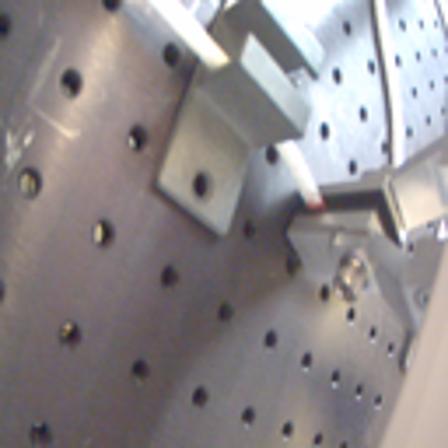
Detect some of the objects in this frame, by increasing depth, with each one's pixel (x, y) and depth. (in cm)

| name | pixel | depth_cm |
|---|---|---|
| metal clamp block | [253, 96] | 10.6 |
| white rod | [211, 50] | 10.9 |
| metal angle bracket | [250, 103] | 11.0 |
| white rod | [393, 92] | 19.7 |

